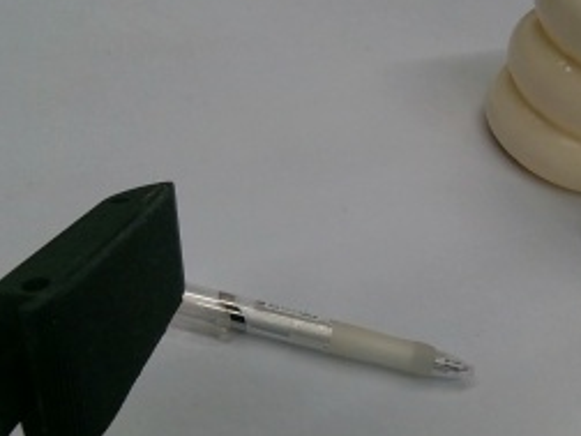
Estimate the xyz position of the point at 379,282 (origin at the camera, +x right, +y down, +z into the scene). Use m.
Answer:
(0.037, 0.027, 0.204)

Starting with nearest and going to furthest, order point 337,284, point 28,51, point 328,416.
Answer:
1. point 328,416
2. point 337,284
3. point 28,51

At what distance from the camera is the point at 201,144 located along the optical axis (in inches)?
9.63

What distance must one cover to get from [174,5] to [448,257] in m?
0.233

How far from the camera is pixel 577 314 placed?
0.201 meters

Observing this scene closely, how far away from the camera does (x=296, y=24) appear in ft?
1.060

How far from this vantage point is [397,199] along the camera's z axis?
234mm

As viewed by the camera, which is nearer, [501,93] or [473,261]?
[473,261]

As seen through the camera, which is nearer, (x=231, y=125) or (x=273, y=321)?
(x=273, y=321)

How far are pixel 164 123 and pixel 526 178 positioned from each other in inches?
7.40

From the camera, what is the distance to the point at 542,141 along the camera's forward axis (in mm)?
233

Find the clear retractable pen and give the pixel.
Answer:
[321,331]

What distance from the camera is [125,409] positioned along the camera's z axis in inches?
6.54

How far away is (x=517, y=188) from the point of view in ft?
0.808

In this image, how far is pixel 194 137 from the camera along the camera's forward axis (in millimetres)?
247

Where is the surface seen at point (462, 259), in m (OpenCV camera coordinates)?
(0.076, 0.019, 0.215)

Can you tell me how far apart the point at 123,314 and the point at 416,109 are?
235mm
